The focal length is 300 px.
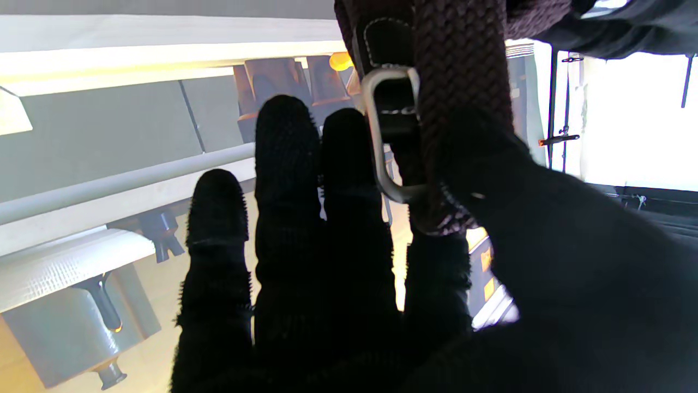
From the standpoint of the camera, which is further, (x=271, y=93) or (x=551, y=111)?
(x=551, y=111)

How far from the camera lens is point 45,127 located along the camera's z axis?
0.893 ft

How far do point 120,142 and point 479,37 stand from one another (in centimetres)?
35.3

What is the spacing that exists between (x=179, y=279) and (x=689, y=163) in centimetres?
516.0

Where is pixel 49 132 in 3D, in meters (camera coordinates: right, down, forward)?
(-0.280, -0.060, 0.274)

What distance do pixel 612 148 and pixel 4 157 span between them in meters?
4.674

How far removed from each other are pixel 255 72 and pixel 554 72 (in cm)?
106.6

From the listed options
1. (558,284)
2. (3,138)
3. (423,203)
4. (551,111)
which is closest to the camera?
(558,284)

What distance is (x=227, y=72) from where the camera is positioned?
372 mm

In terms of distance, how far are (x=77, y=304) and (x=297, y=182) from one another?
34.6 centimetres

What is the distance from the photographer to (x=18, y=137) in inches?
10.28

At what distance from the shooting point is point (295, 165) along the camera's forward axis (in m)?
0.083

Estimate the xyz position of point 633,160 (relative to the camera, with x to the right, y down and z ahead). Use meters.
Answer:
(3.446, -0.432, 3.547)

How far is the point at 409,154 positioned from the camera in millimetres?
97

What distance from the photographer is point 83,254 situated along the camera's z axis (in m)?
0.292

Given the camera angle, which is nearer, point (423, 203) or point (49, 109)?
point (423, 203)

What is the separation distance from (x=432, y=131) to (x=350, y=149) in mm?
26

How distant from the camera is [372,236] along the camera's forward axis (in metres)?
0.099

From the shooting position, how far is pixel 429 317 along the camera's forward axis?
10.1 cm

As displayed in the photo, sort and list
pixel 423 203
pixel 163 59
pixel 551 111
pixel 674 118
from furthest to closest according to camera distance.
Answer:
pixel 674 118, pixel 551 111, pixel 163 59, pixel 423 203

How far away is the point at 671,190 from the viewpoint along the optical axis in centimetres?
395.8

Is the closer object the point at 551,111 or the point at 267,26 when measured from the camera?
the point at 267,26

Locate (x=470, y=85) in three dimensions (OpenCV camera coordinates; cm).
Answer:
(3.8, -3.4, 9.2)
